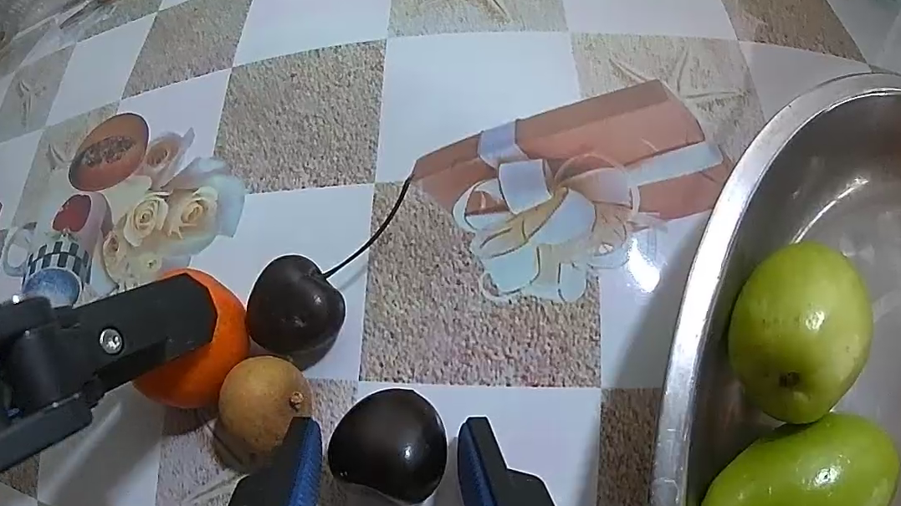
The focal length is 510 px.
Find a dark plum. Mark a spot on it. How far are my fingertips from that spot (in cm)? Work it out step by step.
Where the fingertips would meet: pixel (387, 442), depth ≈ 12.9 cm
Dark plum: pixel (389, 458), depth ≈ 11.5 cm
Forward = object depth − fingertip depth = 11.5 − 12.9 = -1.4 cm
Right of the fingertips ≈ 0.0 cm
Down from the fingertips ≈ 0.0 cm
Straight-line distance = √(forward² + right² + down²) = √((-1.4)² + 0.0² + 0.0²) = 1.4 cm
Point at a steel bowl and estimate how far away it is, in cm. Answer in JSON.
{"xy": [806, 145], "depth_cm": 9.9}
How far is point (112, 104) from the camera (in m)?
0.21
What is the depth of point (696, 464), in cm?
9.3
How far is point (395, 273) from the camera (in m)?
0.15
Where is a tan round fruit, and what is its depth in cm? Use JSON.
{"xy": [266, 404], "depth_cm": 12.6}
